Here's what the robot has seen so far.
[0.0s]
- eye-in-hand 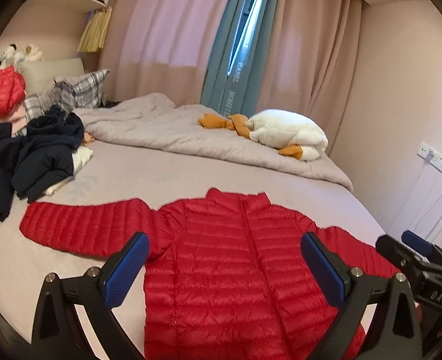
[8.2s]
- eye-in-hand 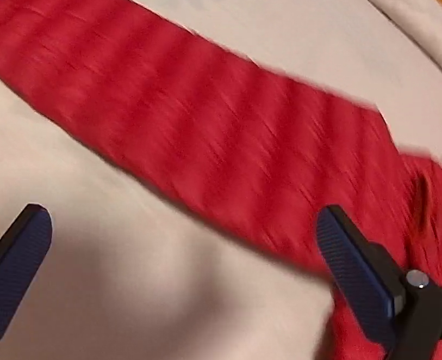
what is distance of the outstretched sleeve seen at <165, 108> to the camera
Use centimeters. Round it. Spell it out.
twenty-two centimetres
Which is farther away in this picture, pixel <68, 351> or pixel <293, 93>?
pixel <293, 93>
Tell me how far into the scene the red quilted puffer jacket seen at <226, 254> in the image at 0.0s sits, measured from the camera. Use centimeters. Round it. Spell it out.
thirty-four centimetres
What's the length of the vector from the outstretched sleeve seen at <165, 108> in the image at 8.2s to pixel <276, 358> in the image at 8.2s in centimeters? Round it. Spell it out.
nineteen centimetres
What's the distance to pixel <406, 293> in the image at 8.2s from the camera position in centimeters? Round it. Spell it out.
seven centimetres
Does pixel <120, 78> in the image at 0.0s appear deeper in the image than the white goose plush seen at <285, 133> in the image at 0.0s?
yep
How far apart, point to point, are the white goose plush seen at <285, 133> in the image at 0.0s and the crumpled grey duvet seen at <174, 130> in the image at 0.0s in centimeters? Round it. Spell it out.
fifty-six centimetres
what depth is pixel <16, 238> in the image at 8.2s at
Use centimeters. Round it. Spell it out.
eight centimetres
